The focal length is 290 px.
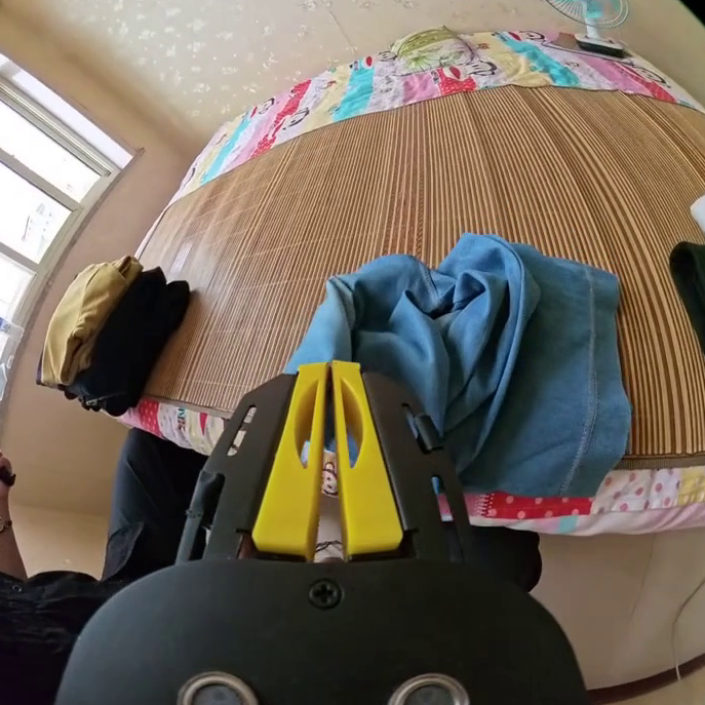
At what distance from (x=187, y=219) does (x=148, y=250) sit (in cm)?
26.9

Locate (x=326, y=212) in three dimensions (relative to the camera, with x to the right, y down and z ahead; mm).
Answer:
(-48, -283, 551)

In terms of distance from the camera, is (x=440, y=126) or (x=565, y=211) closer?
(x=565, y=211)

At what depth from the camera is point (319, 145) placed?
2.328 feet

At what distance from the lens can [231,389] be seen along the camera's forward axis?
1.492 feet

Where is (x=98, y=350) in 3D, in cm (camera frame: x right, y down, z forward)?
(-55.2, -1.4, 47.9)

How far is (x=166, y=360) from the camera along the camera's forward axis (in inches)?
23.36

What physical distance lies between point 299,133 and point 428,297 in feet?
2.91

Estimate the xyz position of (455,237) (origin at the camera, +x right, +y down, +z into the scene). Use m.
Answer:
(0.153, -0.170, 0.401)

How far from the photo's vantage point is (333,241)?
506mm

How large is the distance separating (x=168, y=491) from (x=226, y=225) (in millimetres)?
704

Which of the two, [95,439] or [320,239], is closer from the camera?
[320,239]

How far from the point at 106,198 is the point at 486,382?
2.11 metres

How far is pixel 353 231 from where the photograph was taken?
0.50 metres

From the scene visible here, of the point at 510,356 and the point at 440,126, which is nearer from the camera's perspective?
the point at 510,356

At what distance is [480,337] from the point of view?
23.5cm

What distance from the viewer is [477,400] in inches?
9.15

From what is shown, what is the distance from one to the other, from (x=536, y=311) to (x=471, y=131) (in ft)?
1.62

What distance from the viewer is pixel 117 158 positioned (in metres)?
1.28

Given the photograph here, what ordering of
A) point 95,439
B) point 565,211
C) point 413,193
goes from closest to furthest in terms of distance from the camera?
point 565,211 < point 413,193 < point 95,439

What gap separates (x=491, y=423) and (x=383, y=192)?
1.561 feet

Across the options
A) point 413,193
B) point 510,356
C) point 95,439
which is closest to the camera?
point 510,356

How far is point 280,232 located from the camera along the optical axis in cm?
58.9
